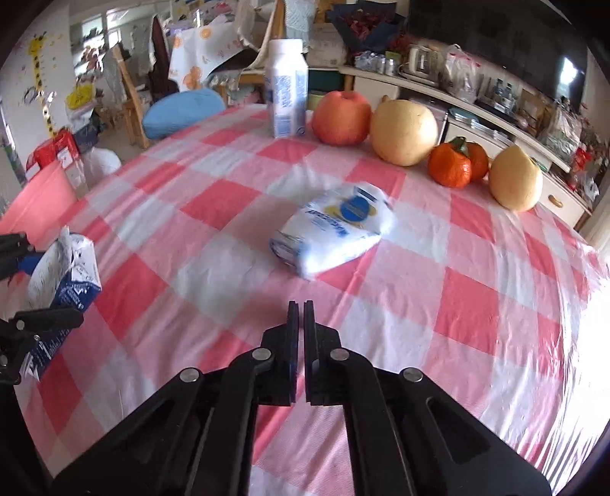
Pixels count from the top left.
closer one? the apple seen at (342, 118) / the milk pouch seen at (333, 232)

The milk pouch

Find the distance between the point at (157, 259) and the camera. Measure in m. A rough figure will do.

0.16 m

distance from camera to the checked table seen at (477, 305), in m? A rough figure will do.

0.13 m

Where along the depth axis is the point at (334, 180), counting from the camera, in m? A rough figure will do.

0.22 m

Based on this photo, what's the distance between the apple seen at (342, 118) and the milk pouch seen at (333, 232), in m? A rough figure will do.

0.16 m

